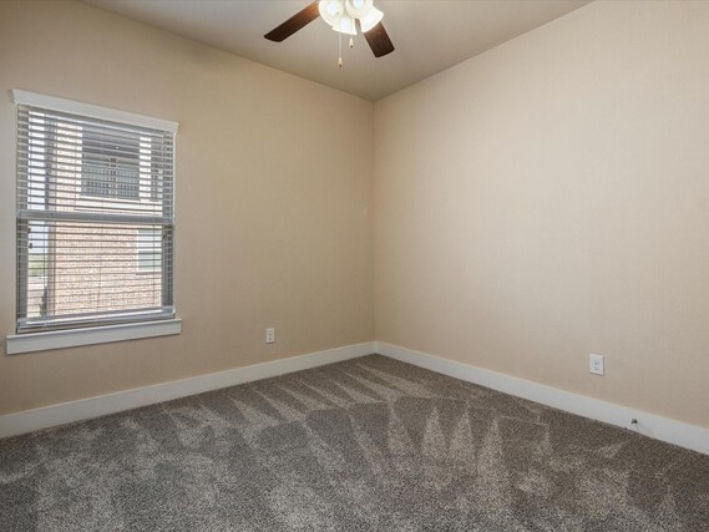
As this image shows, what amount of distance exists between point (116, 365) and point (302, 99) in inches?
103

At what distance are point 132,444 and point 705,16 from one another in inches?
151

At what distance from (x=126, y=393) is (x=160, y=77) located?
2197 millimetres

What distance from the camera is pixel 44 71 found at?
2293 millimetres

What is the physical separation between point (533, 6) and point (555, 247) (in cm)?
157

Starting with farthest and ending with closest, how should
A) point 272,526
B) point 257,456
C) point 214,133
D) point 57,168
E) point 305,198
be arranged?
point 305,198
point 214,133
point 57,168
point 257,456
point 272,526

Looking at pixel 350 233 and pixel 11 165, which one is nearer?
pixel 11 165

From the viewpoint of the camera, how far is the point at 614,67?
2367mm

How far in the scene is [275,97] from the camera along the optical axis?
130 inches

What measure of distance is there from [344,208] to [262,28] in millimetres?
1665

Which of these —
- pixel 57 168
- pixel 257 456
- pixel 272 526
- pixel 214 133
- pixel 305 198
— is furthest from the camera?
pixel 305 198

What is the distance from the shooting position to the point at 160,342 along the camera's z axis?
275 cm

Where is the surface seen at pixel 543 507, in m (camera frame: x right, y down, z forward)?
(0.78, 1.00, 1.59)

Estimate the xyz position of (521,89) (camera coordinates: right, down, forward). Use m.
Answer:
(1.22, -1.30, 2.83)

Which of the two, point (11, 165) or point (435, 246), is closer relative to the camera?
point (11, 165)

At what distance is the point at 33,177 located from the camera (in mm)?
2286

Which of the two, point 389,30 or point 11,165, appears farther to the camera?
point 389,30

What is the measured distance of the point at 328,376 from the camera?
10.8ft

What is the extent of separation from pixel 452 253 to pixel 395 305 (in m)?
0.86

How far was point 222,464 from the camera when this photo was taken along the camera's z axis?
1.92 meters

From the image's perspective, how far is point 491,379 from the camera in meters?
3.02

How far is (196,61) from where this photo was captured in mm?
2861

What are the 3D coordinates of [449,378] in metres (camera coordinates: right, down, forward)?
(0.80, 0.95, 3.26)
